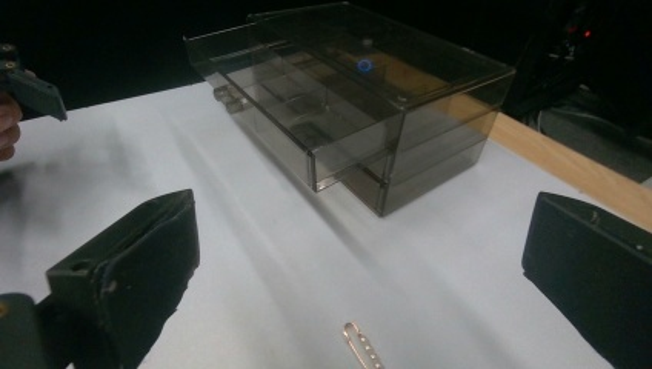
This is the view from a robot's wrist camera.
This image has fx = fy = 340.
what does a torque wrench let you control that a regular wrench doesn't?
it lets you control how much twisting force you put on a bolt or nut.
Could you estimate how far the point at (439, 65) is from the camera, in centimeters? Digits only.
31.8
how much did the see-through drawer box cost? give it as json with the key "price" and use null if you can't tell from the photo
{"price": null}
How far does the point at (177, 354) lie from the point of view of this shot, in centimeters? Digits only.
20.2
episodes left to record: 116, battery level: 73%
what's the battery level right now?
the battery level is 73%.
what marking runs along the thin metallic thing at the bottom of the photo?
a row of small pale dots
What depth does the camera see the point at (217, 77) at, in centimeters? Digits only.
28.1
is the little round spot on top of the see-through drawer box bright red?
no, the little round spot on top of the box is blue.
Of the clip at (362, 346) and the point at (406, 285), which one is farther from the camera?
point at (406, 285)
